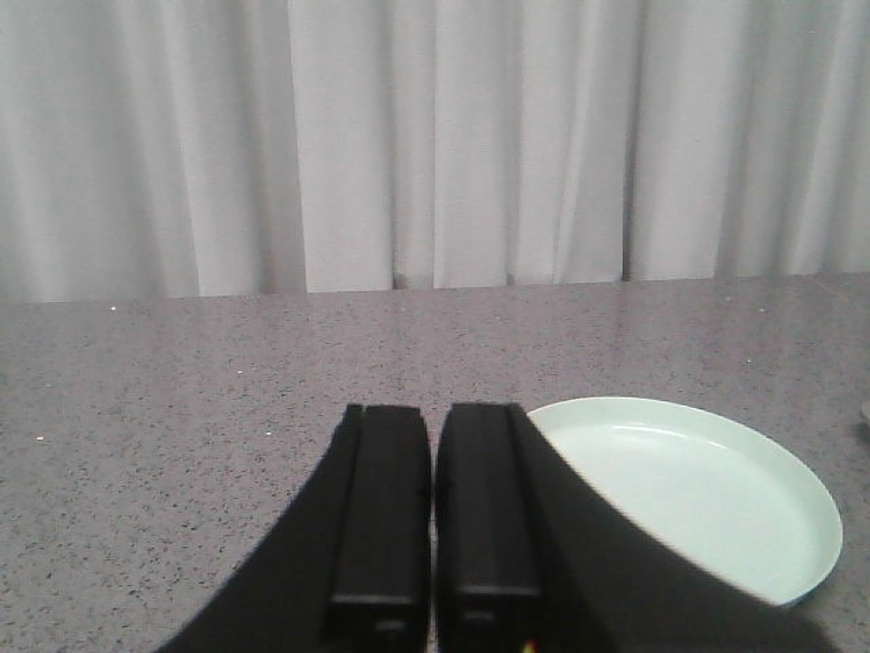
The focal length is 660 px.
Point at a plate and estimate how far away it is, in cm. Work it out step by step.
Position in the image: (699, 479)
Endpoints: (572, 399), (834, 565)
Apparent size = sqrt((834 - 572)**2 + (565 - 399)**2) = 310 px
Actual size ~ 17.8 cm
Distance from the camera = focal length * actual size / apparent size = 660 * 17.8 / 310 = 37.9 cm
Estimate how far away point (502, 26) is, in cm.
66.1
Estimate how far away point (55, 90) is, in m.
0.667
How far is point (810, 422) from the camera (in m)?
0.477
